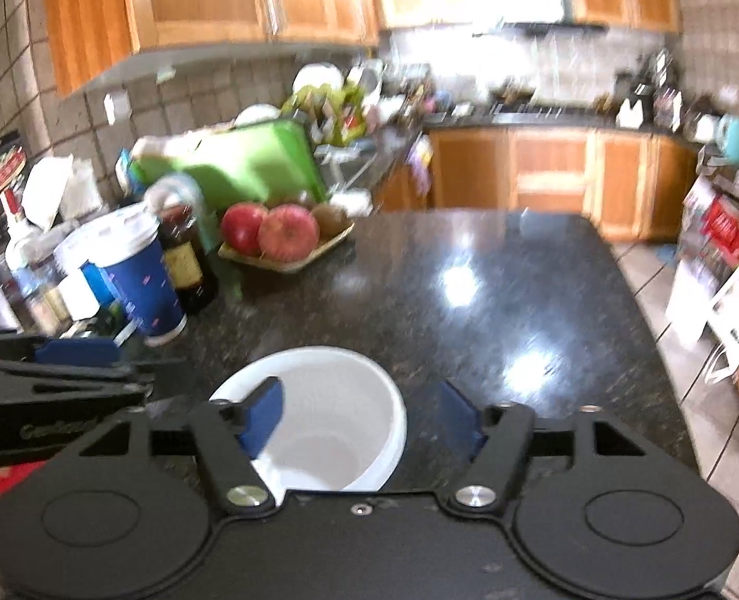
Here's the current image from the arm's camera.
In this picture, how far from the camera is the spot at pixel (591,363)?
11.6 in

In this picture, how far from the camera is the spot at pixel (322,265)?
20.2 in

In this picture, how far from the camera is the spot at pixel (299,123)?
25.4 in

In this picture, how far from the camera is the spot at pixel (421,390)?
12.2 in

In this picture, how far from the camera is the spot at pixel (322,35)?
53.7 in

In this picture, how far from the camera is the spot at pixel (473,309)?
15.3 in

